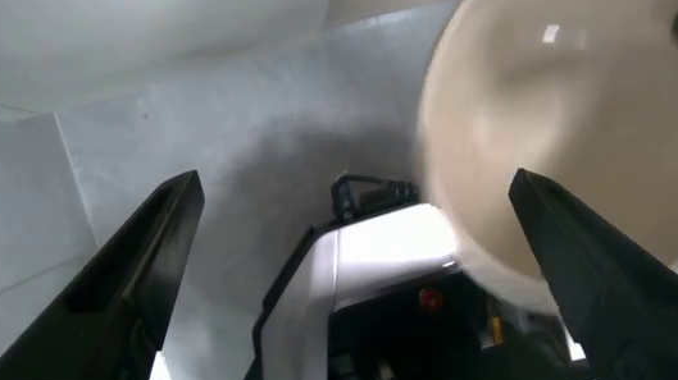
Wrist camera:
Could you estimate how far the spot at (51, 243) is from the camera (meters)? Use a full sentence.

Looking through the camera, the spot at (51, 243) is about 0.562 meters away.

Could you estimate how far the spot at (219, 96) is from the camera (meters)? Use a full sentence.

Looking through the camera, the spot at (219, 96) is about 0.673 meters away.

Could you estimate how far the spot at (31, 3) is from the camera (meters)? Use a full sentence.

Looking through the camera, the spot at (31, 3) is about 0.255 meters away.

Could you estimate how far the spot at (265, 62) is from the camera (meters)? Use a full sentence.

Looking through the camera, the spot at (265, 62) is about 0.676 meters away.

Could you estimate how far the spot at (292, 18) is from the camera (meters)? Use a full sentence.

Looking through the camera, the spot at (292, 18) is about 0.446 meters away.

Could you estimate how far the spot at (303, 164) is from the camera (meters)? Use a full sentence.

Looking through the camera, the spot at (303, 164) is about 0.707 meters away.

